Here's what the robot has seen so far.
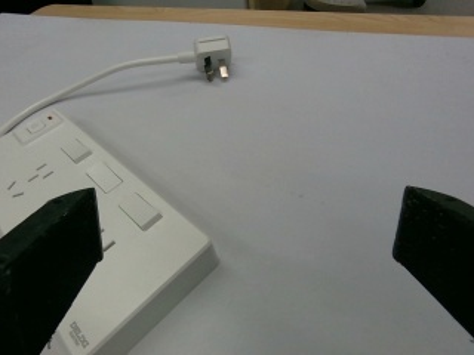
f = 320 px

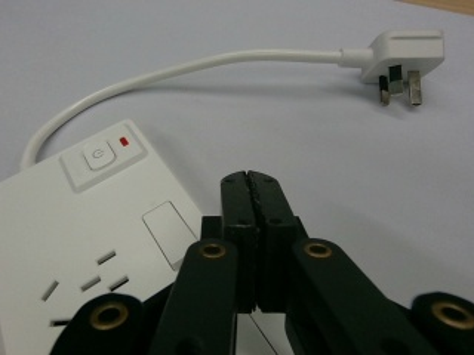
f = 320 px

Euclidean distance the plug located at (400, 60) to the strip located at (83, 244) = 7 inches
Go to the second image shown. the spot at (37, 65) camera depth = 10 inches
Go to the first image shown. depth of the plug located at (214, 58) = 12 inches
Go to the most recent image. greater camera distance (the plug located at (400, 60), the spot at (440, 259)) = the plug located at (400, 60)
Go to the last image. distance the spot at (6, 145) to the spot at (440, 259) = 10 inches
